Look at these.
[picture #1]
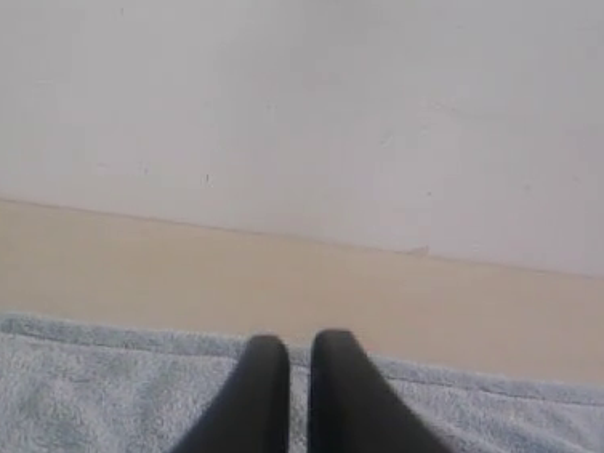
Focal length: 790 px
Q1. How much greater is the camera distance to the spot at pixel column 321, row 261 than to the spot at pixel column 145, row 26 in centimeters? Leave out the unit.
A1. 11.5

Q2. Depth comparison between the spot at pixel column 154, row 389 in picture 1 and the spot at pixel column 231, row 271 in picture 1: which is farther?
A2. spot at pixel column 231, row 271 in picture 1

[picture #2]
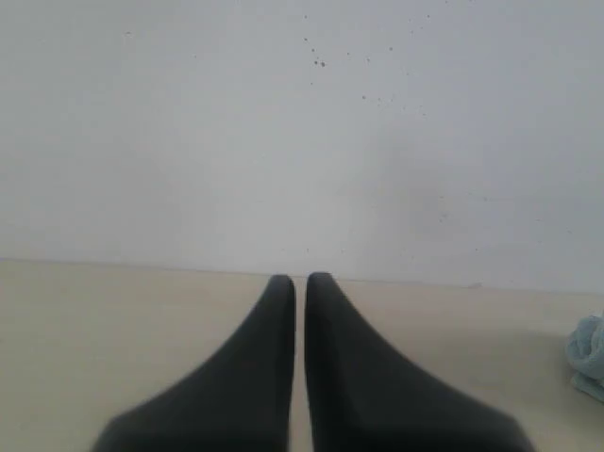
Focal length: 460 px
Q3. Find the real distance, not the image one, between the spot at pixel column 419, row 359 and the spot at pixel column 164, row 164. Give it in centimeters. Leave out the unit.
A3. 39.5

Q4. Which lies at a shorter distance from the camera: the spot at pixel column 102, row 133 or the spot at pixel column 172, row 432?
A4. spot at pixel column 172, row 432

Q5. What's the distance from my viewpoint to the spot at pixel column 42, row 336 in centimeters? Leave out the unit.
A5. 47.7

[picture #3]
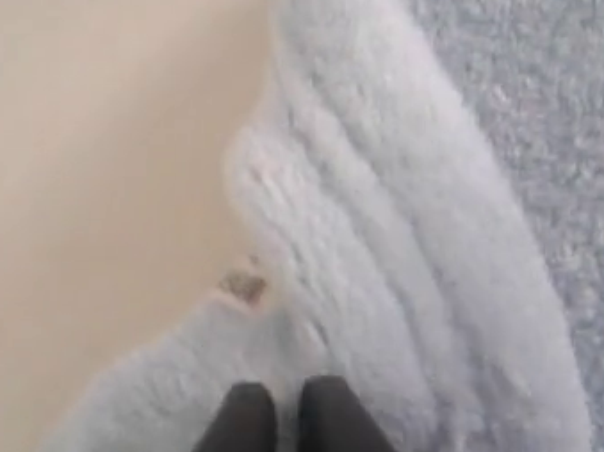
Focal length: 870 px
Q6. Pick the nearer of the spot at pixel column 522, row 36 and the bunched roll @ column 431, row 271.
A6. bunched roll @ column 431, row 271

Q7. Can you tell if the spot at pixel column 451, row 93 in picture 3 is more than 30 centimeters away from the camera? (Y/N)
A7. N

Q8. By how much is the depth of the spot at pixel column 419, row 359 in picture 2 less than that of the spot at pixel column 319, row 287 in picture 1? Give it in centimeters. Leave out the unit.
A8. 14.5

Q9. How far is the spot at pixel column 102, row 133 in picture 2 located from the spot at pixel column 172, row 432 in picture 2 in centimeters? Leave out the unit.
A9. 60.8

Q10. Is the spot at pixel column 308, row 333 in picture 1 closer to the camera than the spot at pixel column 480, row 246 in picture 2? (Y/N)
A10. Y

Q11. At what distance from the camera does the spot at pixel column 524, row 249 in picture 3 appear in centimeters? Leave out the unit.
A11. 17.5

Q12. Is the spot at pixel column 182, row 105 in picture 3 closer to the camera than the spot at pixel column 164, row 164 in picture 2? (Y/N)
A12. Y

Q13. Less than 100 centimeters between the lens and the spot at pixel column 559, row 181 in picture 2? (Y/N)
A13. Y

